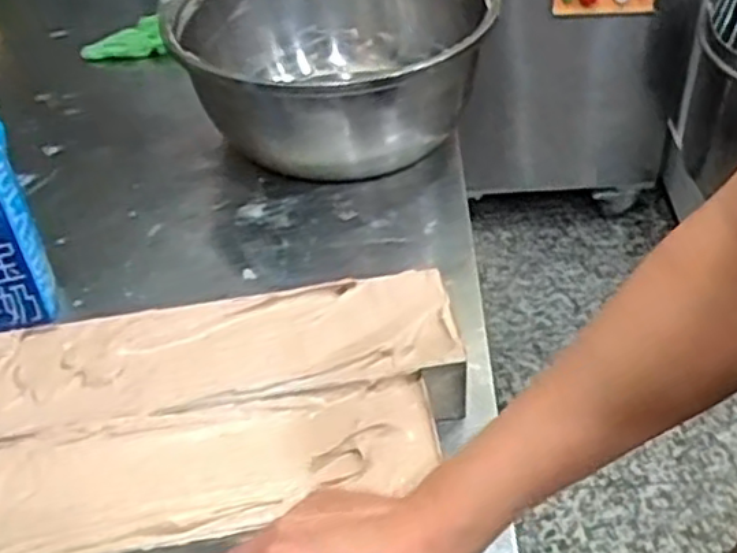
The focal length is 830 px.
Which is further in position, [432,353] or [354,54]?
[354,54]

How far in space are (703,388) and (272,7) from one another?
2.445 ft

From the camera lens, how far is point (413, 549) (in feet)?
1.27

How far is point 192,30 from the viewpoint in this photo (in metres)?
0.91

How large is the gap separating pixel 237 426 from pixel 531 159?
1.49 meters

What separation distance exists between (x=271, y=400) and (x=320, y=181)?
0.33m

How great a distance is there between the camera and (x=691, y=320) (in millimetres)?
371

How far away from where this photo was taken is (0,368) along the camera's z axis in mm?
608

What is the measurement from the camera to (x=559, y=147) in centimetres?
190.1

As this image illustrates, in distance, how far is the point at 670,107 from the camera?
182.7 centimetres

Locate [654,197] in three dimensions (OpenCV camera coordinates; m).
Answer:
(0.693, -0.191, 1.948)

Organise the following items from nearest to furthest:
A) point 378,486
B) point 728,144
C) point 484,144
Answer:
point 378,486 < point 728,144 < point 484,144

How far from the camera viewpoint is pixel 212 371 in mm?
588

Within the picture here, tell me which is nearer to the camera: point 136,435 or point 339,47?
point 136,435

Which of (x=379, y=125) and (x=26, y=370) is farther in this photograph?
(x=379, y=125)

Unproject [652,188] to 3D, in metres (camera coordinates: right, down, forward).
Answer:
(0.689, -0.214, 1.947)

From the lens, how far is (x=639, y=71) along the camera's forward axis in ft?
5.82

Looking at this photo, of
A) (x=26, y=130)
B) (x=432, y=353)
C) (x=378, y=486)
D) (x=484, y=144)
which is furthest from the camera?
(x=484, y=144)

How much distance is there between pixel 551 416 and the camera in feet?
1.27

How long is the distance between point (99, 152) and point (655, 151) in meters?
1.37

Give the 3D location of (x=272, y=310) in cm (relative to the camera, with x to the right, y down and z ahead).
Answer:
(-7.1, 2.5, 63.1)

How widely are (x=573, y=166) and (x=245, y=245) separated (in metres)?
1.32

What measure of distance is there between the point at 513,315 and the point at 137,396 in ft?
4.32
